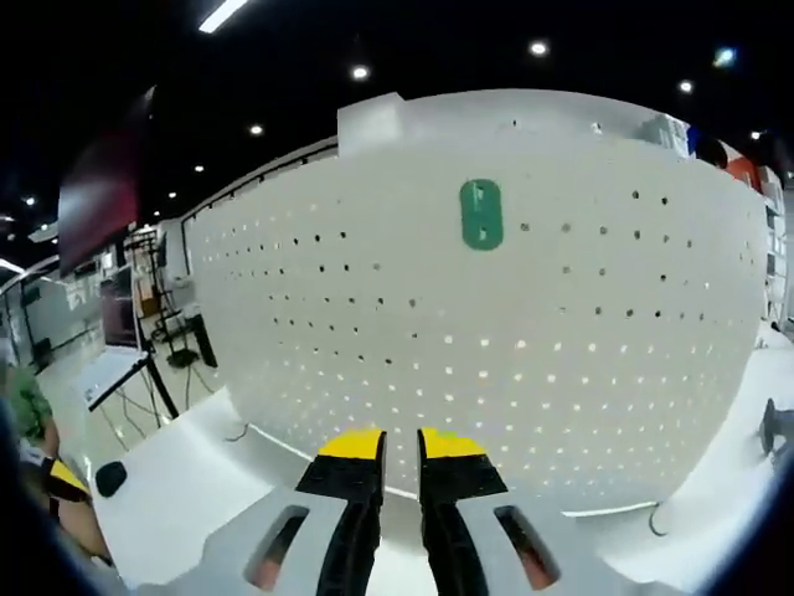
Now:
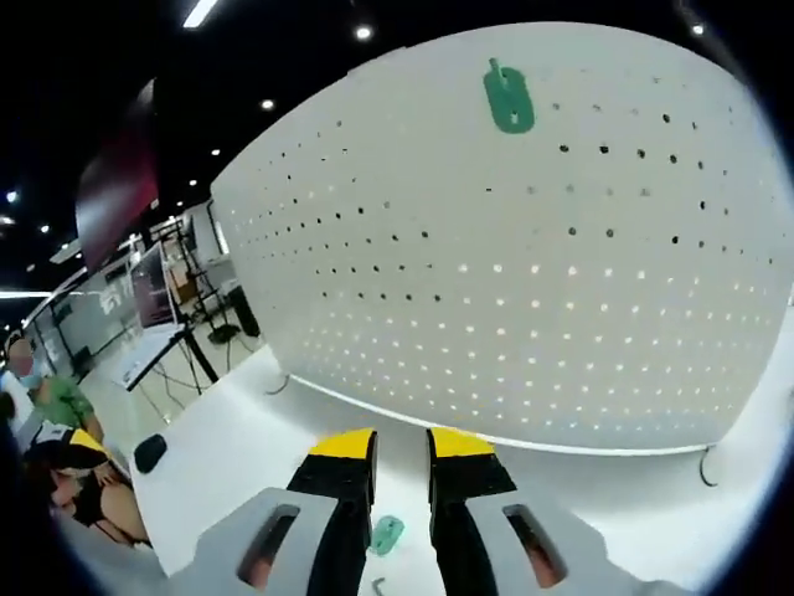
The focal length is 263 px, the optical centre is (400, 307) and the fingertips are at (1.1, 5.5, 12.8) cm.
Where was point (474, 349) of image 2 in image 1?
[451, 415]
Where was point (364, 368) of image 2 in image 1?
[331, 424]
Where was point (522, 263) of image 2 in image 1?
[499, 339]
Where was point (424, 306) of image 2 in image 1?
[404, 372]
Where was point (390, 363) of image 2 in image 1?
[361, 422]
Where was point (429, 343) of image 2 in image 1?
[405, 407]
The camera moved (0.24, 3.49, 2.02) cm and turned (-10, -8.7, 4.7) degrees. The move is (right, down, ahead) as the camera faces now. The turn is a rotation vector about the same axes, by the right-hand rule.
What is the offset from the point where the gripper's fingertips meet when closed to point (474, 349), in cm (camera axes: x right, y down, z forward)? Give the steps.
Match in image 1: (451, 415)
Lens distortion: too large to triangulate
Depth by eye: about 21.0 cm
Right of the camera: about 6.1 cm
Down from the camera: about 3.5 cm
From the fingertips = (right, down, depth) - fingertips = (6.1, 3.5, 21.0) - (1.1, 5.5, 12.8) = (5.0, -2.0, 8.2) cm
Would the fingertips close on that exact spot? no
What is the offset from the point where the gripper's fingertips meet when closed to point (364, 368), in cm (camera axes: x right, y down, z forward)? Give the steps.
Match in image 1: (331, 424)
Lens distortion: too large to triangulate
Depth by eye: about 30.3 cm
Right of the camera: about -4.3 cm
Down from the camera: about 7.2 cm
From the fingertips = (right, down, depth) - fingertips = (-4.3, 7.2, 30.3) - (1.1, 5.5, 12.8) = (-5.4, 1.7, 17.5) cm
Would the fingertips close on that exact spot? no
